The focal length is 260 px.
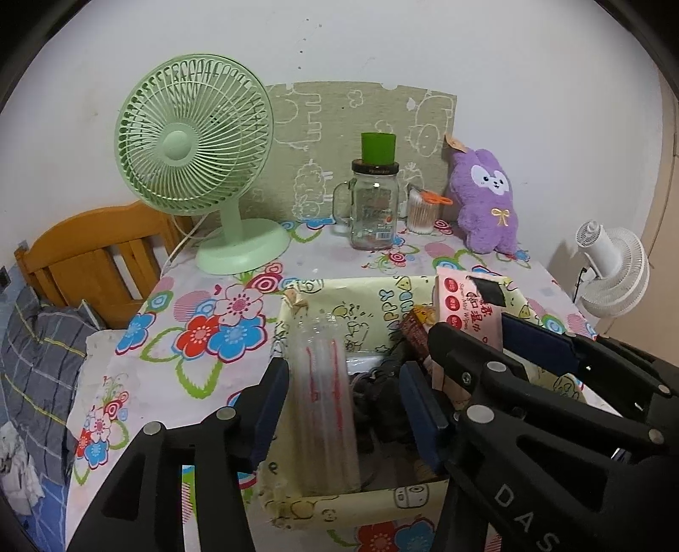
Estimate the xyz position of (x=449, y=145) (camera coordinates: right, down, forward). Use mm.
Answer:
(206, -291, 412)

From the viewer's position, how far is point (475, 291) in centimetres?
13.0

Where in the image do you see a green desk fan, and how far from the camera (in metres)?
[195, 140], 0.212 metres

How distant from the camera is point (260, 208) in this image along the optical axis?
1.643ft

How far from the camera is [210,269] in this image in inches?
14.89

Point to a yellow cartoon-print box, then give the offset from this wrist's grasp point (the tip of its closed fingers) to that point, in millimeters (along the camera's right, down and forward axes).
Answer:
(340, 293), offset (-1, -37, 64)

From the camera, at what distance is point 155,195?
0.250 metres

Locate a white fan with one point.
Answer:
(610, 271)

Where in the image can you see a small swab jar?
(420, 217)

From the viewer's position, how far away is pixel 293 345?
0.159 meters

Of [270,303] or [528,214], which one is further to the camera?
[528,214]

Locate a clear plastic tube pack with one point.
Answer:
(322,403)

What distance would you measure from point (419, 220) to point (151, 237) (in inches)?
23.54

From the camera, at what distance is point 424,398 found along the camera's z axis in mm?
82

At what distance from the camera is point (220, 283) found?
355mm

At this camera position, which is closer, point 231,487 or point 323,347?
point 231,487

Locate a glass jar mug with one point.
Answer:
[375,208]

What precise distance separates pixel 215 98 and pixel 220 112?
19mm

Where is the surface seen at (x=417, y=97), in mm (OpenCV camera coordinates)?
(142, -375, 372)

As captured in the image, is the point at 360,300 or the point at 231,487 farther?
the point at 360,300

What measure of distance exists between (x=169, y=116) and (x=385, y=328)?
317mm

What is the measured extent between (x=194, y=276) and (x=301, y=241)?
19.4 cm

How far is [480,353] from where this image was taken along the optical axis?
88mm
